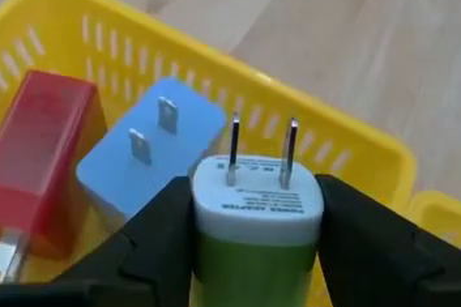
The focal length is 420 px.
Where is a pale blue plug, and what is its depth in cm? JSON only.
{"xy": [152, 144], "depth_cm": 12.9}
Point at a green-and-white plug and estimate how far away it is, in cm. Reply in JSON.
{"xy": [256, 229], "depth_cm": 8.8}
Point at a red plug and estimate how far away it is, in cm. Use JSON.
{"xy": [30, 161], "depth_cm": 13.3}
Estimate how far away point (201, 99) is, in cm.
14.0
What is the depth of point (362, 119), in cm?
21.0
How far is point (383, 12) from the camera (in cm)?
24.8
